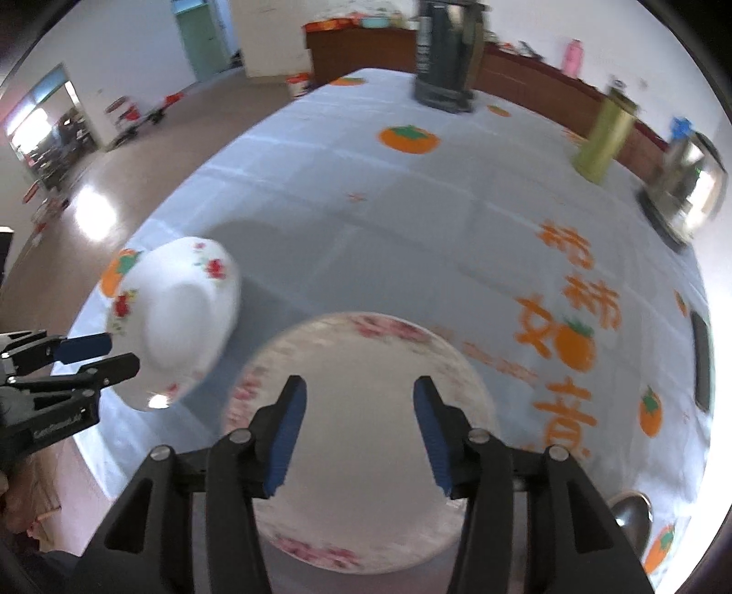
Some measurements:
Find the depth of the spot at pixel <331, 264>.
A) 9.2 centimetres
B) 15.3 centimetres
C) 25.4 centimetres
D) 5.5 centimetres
C
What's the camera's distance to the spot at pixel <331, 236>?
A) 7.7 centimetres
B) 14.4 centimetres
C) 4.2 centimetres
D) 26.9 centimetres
D
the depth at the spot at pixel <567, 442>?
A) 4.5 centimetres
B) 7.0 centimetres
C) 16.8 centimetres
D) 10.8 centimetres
C
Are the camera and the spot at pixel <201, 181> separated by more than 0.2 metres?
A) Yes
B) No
A
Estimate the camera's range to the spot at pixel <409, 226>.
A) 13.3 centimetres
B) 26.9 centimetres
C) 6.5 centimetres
B
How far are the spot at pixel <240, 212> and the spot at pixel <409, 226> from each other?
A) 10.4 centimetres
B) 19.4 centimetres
B
